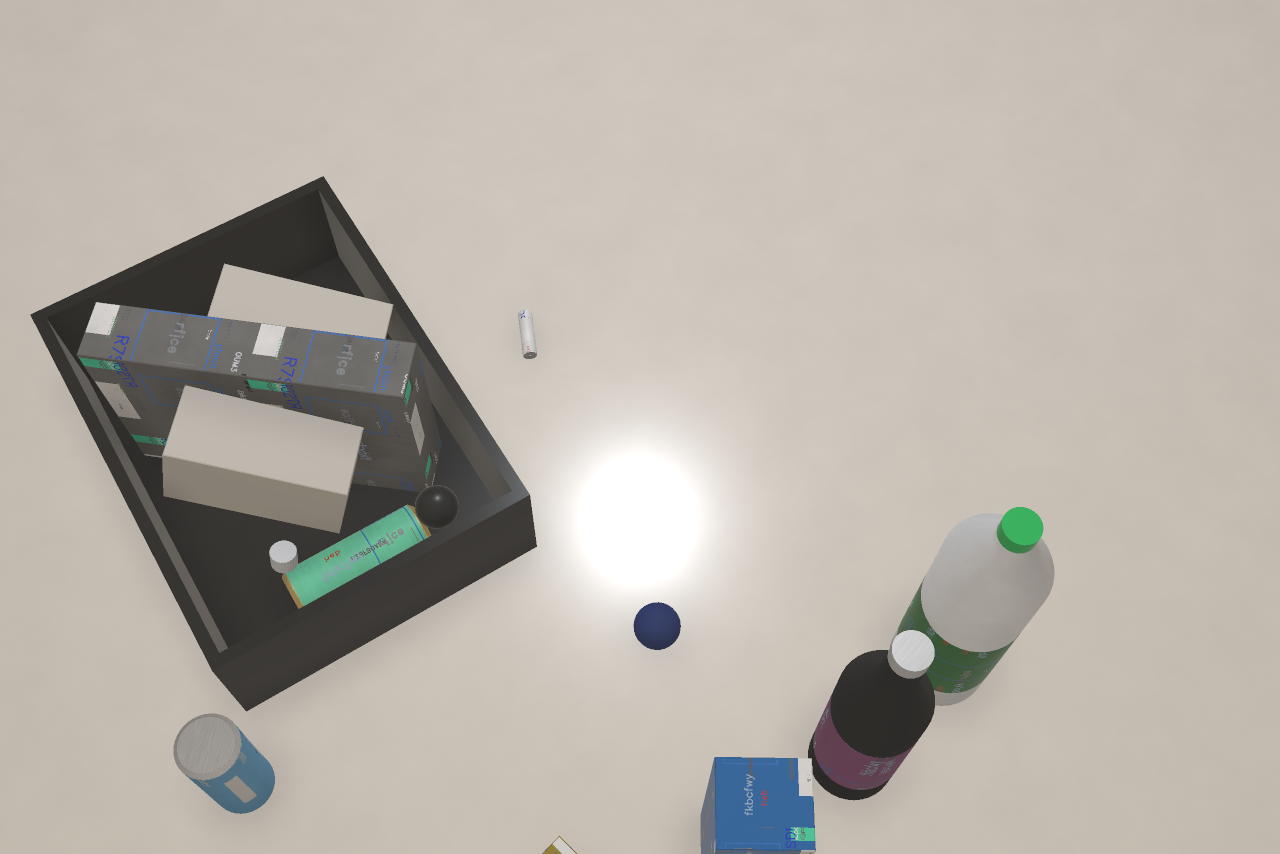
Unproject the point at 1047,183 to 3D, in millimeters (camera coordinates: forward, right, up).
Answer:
(1554, 441, 264)

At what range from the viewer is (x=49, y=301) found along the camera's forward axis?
1470mm

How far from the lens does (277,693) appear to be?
1.287 meters

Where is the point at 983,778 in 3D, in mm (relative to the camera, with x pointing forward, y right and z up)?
(1263, 302, -309)

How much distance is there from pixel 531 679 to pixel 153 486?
1.356ft

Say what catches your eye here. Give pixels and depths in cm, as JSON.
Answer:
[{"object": "battery", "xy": [527, 334], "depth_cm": 144.4}]

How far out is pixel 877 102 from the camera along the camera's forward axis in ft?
5.254

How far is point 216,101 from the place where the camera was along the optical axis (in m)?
1.590

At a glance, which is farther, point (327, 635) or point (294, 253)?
point (294, 253)

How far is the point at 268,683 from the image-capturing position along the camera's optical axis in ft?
4.128

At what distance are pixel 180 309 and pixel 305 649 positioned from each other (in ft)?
1.287

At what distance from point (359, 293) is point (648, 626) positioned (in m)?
0.475

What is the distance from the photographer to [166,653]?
130.4 cm

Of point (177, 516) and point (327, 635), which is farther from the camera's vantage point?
point (177, 516)

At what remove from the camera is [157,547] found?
1222 millimetres

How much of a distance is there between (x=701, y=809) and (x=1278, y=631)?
1.842ft

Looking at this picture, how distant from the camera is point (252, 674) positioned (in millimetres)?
1224

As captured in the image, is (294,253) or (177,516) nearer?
(177,516)
